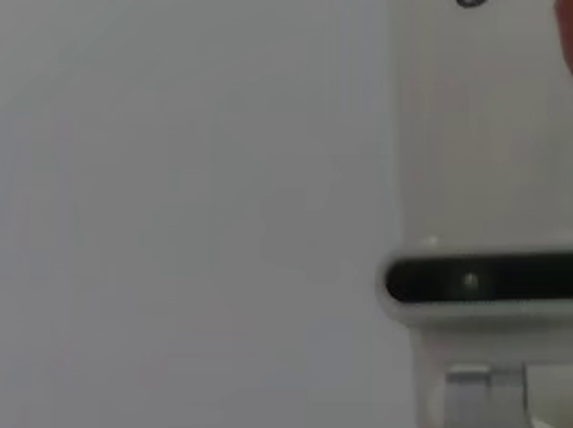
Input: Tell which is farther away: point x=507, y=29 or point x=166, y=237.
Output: point x=507, y=29
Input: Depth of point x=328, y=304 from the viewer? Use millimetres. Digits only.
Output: 833
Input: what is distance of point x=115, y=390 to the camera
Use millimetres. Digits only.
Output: 843
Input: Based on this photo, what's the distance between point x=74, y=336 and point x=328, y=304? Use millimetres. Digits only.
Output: 167
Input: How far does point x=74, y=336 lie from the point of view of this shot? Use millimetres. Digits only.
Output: 848
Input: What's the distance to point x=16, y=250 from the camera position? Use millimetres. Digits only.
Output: 857
